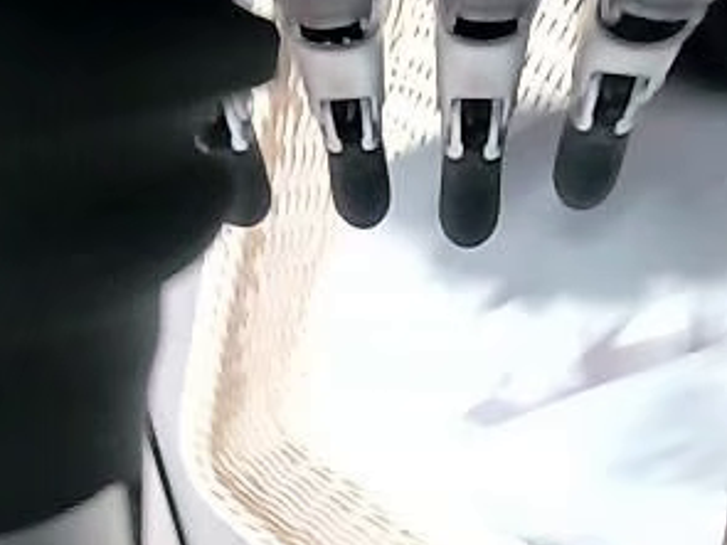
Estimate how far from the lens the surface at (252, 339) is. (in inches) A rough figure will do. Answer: 16
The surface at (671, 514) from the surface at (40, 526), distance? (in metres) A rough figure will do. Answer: 0.27
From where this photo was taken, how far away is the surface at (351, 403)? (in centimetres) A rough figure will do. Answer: 40
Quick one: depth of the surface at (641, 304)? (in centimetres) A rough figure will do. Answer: 27
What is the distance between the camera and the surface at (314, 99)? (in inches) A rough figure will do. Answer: 6
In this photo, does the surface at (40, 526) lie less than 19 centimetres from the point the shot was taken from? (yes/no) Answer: yes
